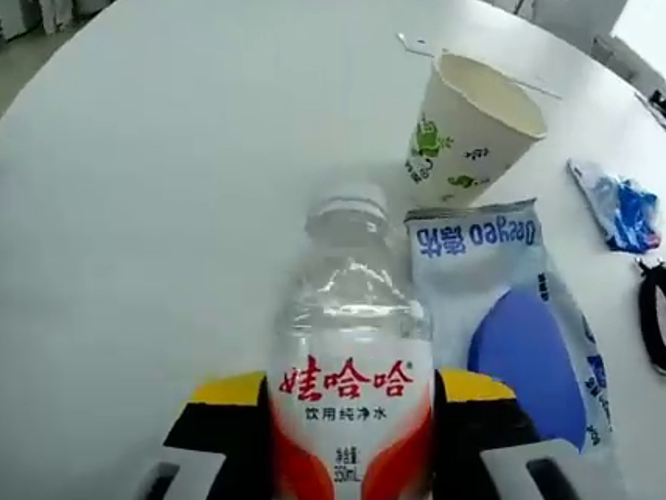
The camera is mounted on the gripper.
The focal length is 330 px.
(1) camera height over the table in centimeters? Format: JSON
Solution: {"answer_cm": 14.7}
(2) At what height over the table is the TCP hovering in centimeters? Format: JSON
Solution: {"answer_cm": 1.9}
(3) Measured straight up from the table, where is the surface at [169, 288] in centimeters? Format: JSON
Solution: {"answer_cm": 0.0}
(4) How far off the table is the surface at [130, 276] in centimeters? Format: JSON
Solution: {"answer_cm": 0.0}
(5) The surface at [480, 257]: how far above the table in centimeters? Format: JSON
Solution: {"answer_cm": 1.6}
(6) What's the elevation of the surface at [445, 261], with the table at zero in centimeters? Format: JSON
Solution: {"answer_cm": 1.6}
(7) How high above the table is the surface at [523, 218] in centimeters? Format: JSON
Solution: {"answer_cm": 2.2}
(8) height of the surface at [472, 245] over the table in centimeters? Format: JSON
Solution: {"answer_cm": 1.8}
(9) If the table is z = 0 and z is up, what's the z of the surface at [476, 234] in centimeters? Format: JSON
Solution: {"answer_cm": 2.1}
